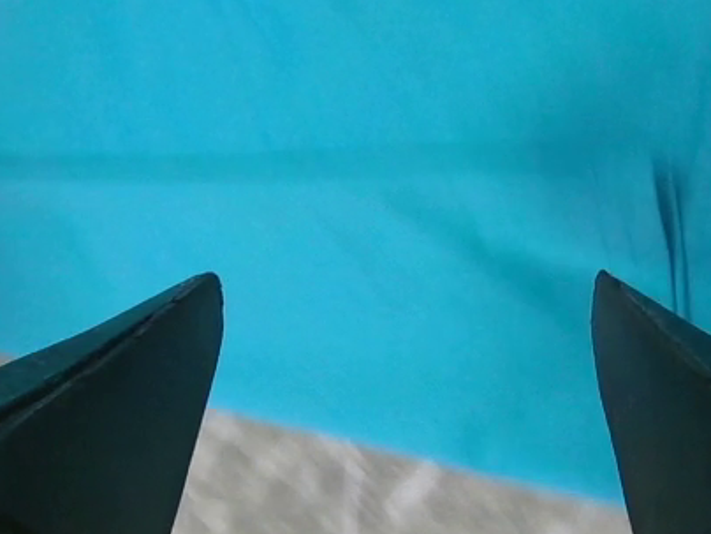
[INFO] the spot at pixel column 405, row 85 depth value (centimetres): 23.1
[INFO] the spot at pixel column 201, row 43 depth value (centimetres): 26.4
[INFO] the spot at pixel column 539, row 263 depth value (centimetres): 22.6
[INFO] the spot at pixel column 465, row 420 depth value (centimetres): 25.6
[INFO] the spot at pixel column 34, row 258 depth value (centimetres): 34.1
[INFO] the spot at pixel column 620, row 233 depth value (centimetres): 20.9
